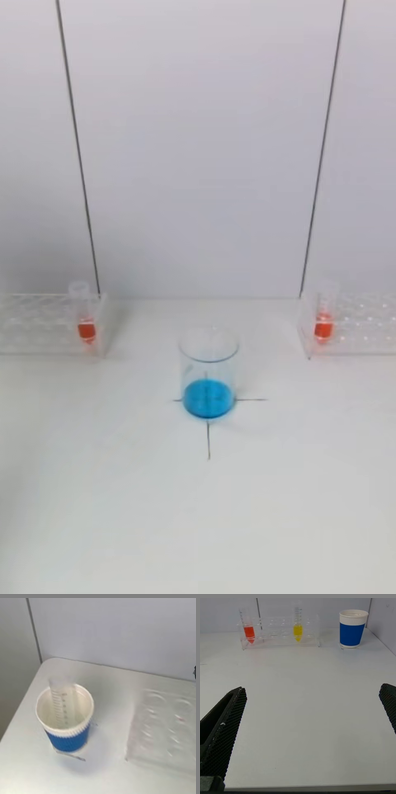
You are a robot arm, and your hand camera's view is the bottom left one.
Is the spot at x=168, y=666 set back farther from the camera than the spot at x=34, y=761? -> yes
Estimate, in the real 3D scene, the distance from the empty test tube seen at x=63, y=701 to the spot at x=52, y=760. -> 101 millimeters
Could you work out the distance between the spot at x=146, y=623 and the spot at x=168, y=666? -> 100 millimeters
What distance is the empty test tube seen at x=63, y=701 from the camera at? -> 388 millimeters
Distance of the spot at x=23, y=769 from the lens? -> 407 millimeters
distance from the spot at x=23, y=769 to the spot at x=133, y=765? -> 171 millimeters
